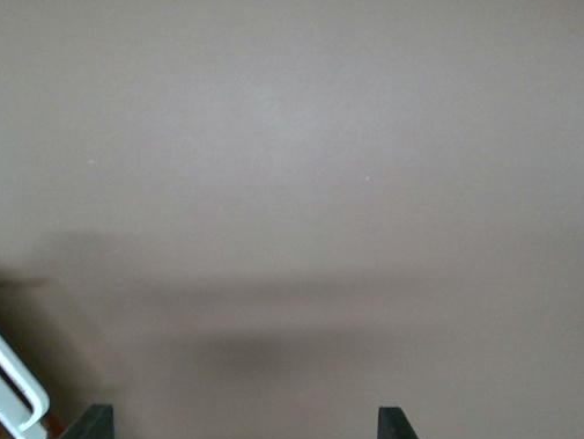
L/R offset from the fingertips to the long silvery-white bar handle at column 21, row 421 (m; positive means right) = -0.223
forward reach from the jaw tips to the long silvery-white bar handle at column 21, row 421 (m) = 0.231
